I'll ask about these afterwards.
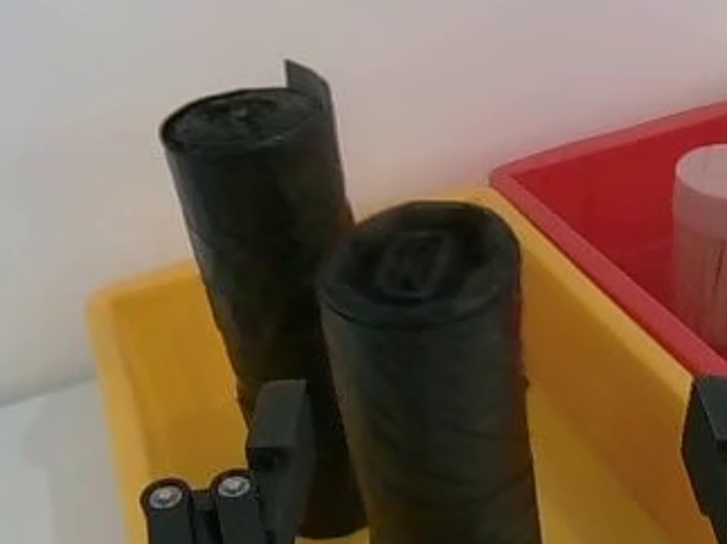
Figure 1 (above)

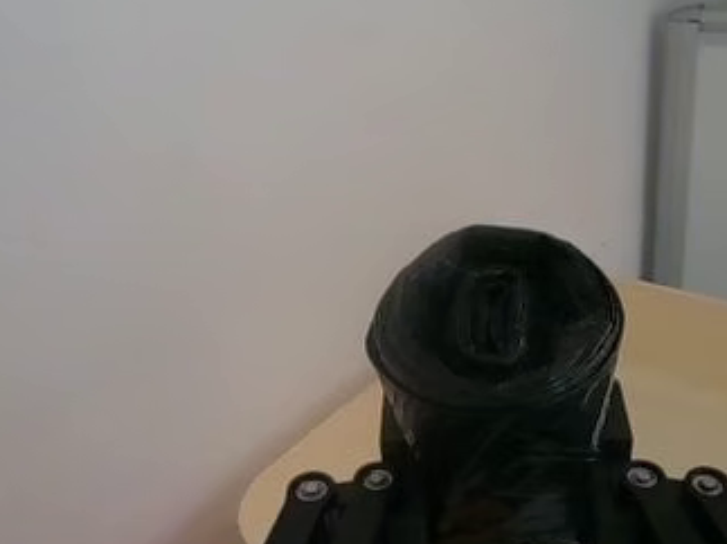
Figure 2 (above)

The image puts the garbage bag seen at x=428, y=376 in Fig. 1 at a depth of 171 millimeters.
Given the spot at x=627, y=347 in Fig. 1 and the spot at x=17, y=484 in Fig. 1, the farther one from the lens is the spot at x=17, y=484 in Fig. 1.
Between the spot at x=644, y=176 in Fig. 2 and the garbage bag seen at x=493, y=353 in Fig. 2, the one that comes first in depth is the garbage bag seen at x=493, y=353 in Fig. 2.
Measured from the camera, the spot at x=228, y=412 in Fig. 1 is 380 millimeters away.
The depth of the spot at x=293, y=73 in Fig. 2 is 441 millimeters.
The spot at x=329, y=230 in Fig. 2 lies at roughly 483 millimeters from the camera.
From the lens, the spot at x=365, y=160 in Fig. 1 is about 426 millimeters away.
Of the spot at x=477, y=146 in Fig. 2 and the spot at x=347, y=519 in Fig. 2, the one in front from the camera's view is the spot at x=347, y=519 in Fig. 2.
